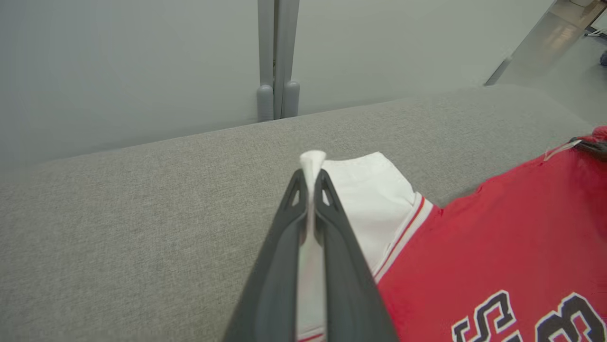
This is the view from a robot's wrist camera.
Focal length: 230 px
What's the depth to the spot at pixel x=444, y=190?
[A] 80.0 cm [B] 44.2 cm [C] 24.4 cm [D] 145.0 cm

[C] 24.4 cm

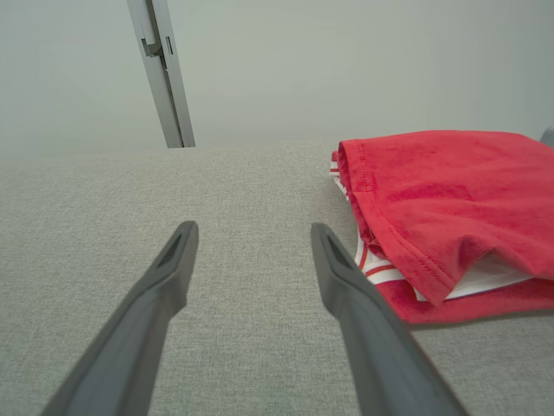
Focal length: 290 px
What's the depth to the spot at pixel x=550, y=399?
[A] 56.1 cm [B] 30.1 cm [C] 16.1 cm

[C] 16.1 cm

